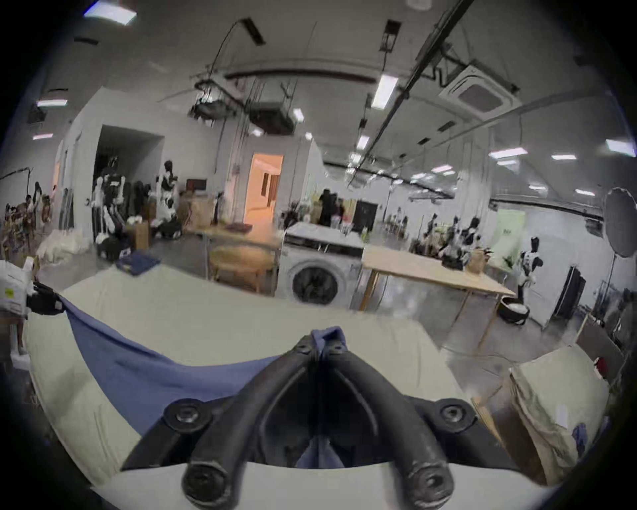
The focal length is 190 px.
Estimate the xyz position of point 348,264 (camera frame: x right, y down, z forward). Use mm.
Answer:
(216, 67, 1331)

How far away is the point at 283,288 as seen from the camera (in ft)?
4.738

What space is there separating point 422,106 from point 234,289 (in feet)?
23.922

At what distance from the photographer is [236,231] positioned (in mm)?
1555

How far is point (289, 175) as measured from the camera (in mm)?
5814

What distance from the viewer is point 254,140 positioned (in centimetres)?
543.2

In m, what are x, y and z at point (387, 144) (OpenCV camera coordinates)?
(3.130, -5.020, 7.280)

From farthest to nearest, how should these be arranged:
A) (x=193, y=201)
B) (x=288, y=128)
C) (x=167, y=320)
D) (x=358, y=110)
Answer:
(x=358, y=110) > (x=288, y=128) > (x=193, y=201) > (x=167, y=320)

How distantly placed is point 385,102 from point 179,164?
5.265 metres

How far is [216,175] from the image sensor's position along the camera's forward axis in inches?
204.45

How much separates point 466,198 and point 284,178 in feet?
19.581

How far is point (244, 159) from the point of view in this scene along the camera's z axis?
5.606m

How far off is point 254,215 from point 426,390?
6.600 m

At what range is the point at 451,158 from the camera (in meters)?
5.648

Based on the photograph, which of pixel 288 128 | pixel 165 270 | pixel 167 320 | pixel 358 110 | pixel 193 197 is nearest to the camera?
pixel 167 320

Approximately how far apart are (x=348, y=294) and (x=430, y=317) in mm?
1574

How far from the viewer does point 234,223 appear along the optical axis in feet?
5.884

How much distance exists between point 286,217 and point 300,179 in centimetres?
368.2

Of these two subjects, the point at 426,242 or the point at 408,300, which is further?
the point at 426,242

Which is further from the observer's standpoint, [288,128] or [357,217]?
[357,217]

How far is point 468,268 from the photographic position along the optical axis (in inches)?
68.62

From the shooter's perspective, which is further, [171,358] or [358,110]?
[358,110]

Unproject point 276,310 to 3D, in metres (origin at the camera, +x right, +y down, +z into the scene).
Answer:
(-0.205, 0.272, 0.890)
